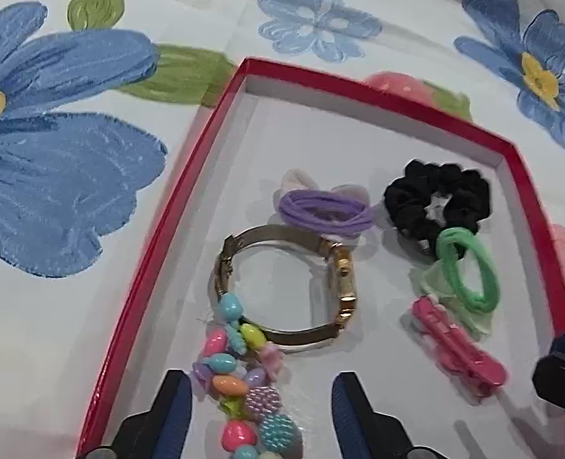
Operator: Determine whether the point at 10,60 is positioned farther from the camera than the point at 414,91.
Robot: nope
Operator: How far does the camera sit from the point at 58,278? [inches] No need to be exact. Answer in a sentence.
Robot: I'd estimate 6 inches.
Operator: How far does the camera sit from the point at 386,145? [inches] No need to be exact. Tell me briefly.
Robot: Looks like 10 inches.
Operator: Tell me whether the point at 4,5 is closer to the camera than the point at 500,418.
Robot: nope
Operator: How far is the point at 470,384 away from the point at 386,145? [inches] No need to be exact. Tell me briefly.
Robot: roughly 6 inches
Operator: Can you tell how far the point at 470,384 is from the camera? [inches] No need to be exact. Answer in a sentence.
Robot: The point at 470,384 sits about 6 inches away.
Operator: Now find how far the point at 4,5 is from the point at 10,60. [inches] No need to be exact. Answer in a sentence.
Robot: I get 4 inches.
